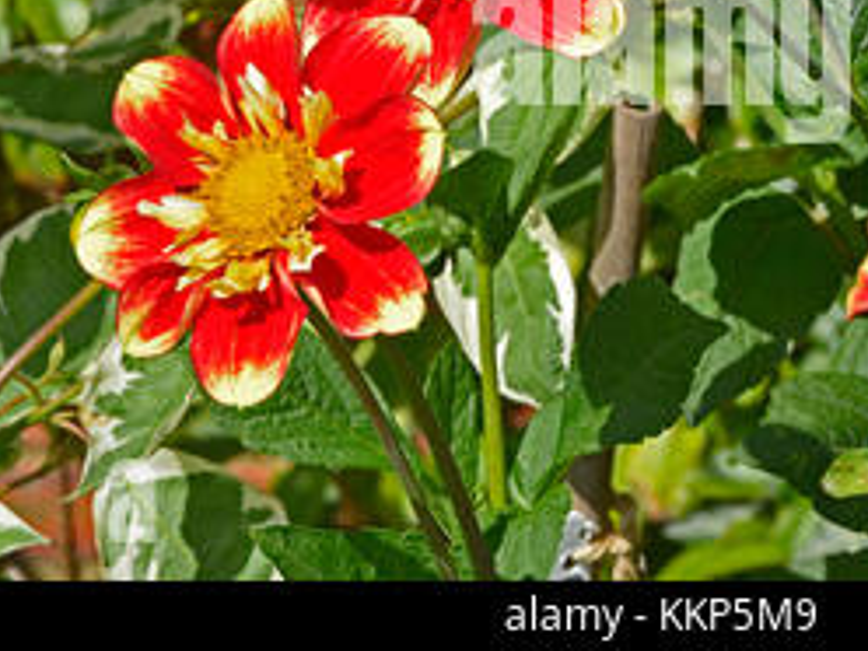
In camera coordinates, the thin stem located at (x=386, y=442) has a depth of 0.668 meters.
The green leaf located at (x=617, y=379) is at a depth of 0.762 meters.
